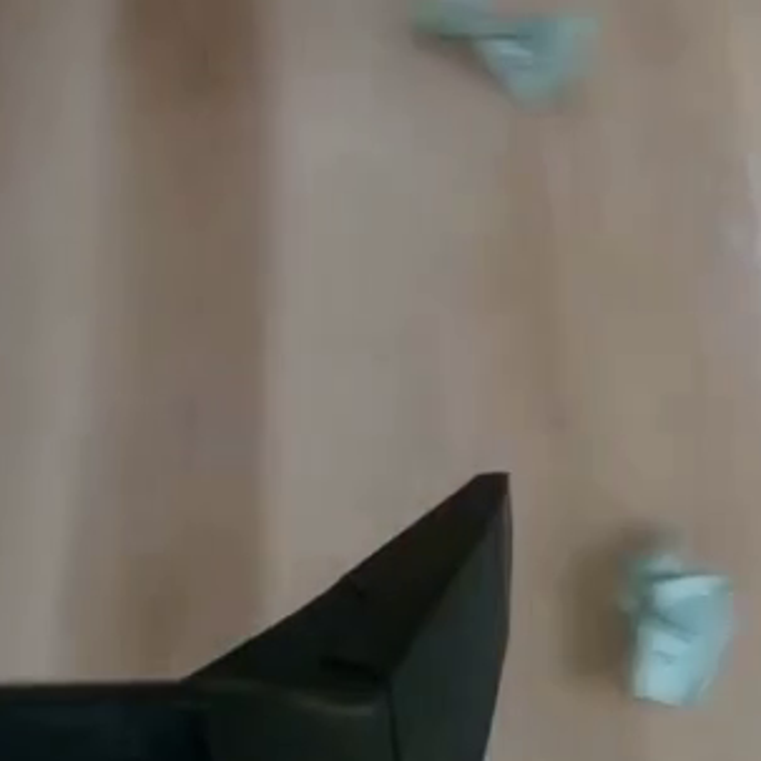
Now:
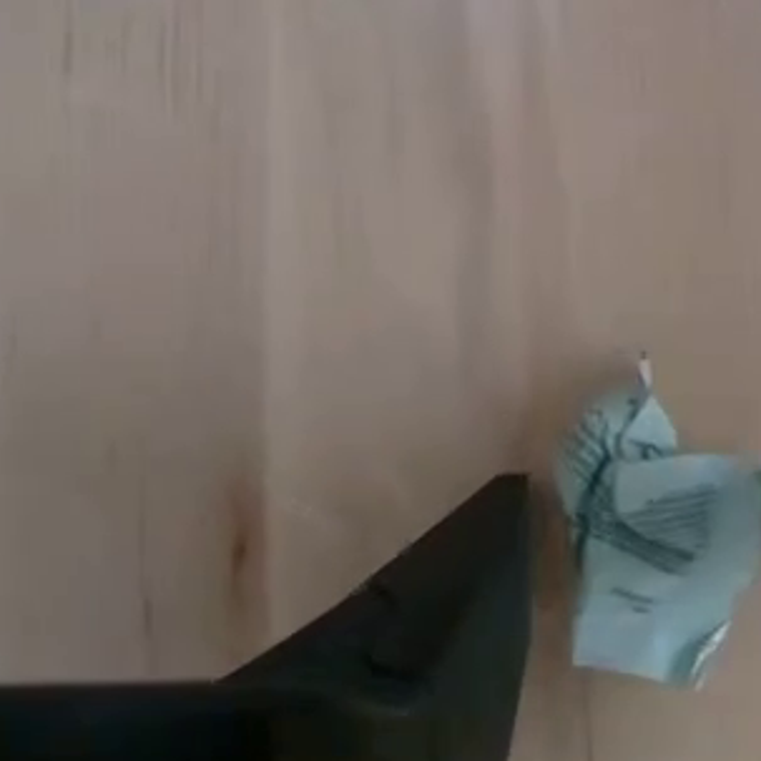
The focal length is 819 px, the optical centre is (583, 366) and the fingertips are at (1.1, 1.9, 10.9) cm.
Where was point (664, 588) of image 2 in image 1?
[681, 650]
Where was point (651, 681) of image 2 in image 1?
[673, 706]
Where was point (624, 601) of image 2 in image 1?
[660, 658]
